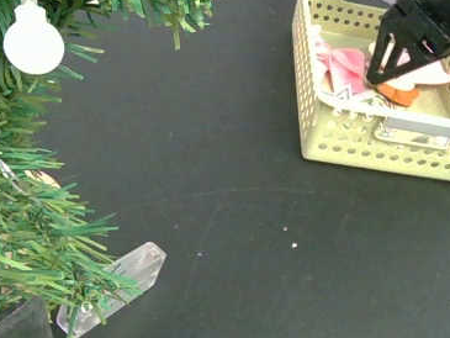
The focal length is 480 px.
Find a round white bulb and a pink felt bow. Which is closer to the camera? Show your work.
Round white bulb: at (32, 41), depth ≈ 13.3 cm
Pink felt bow: at (345, 63), depth ≈ 60.4 cm
Depths: 13.3 < 60.4
Closer: round white bulb
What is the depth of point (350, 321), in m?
0.363
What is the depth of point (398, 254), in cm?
41.8
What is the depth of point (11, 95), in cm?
21.1
